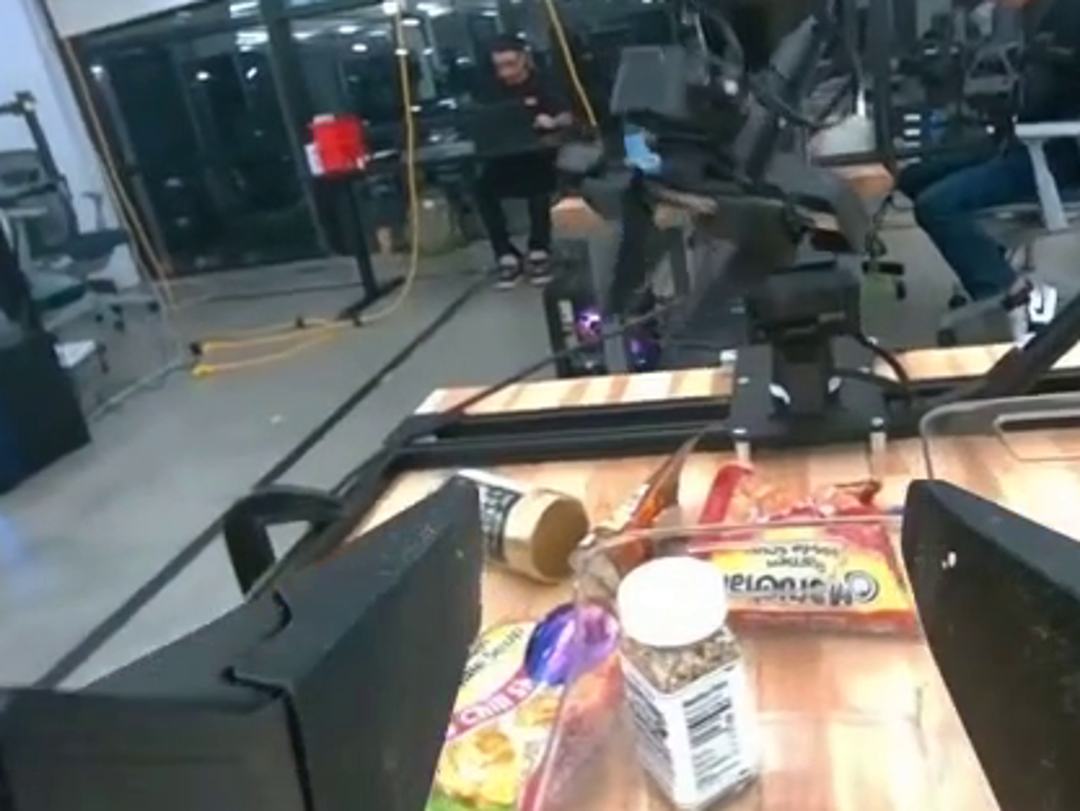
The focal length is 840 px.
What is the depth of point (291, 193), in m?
5.000
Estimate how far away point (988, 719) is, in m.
0.087
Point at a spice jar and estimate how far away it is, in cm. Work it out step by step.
Position in the image: (690, 698)
Edge pixels: (627, 696), (747, 676)
Size in pixels = sqrt((747 - 627)**2 + (696 - 676)**2) = 122 px
Actual size ~ 5.2 cm
Depth = focal length * actual size / size in pixels = 840 * 5.2 / 122 = 35.8 cm
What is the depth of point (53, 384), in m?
3.389
